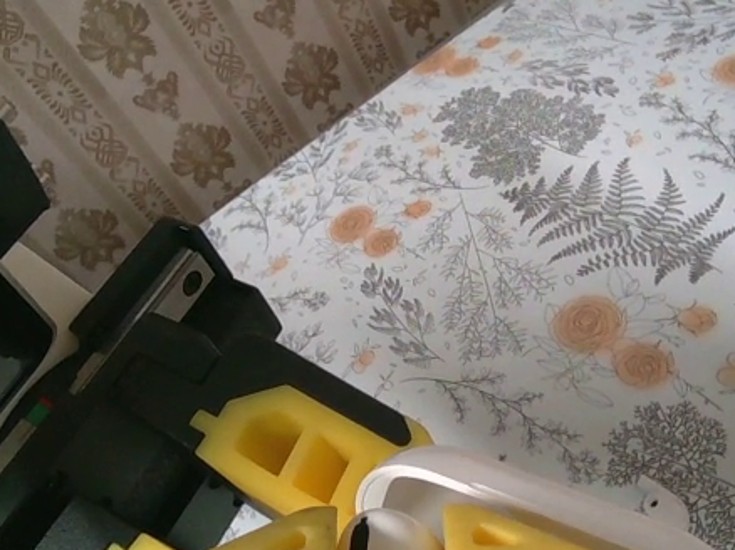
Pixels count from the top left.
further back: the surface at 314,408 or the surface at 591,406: The surface at 591,406.
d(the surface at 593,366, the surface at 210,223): 38.7 cm.
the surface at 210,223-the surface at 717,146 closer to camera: The surface at 717,146.
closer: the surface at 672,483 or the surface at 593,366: The surface at 672,483.
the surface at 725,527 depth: 27.6 cm.
